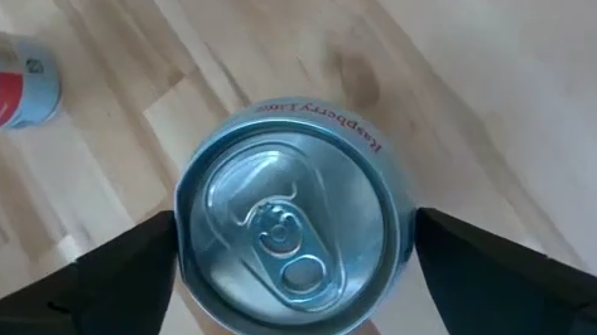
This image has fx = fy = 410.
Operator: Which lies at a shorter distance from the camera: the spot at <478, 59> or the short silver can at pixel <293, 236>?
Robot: short silver can at pixel <293, 236>
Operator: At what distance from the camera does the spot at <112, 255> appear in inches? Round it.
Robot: 3
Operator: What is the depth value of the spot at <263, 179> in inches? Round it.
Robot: 4
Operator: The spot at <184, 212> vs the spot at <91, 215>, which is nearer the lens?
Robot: spot at <184, 212>
